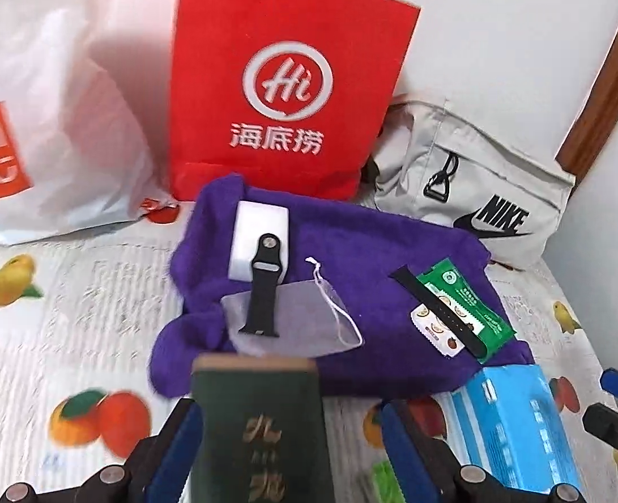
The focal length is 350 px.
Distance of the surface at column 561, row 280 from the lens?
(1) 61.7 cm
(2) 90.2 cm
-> 1
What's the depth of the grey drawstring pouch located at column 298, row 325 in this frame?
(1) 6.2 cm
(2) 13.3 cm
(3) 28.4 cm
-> 3
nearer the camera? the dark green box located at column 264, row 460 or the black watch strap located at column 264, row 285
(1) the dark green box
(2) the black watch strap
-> 1
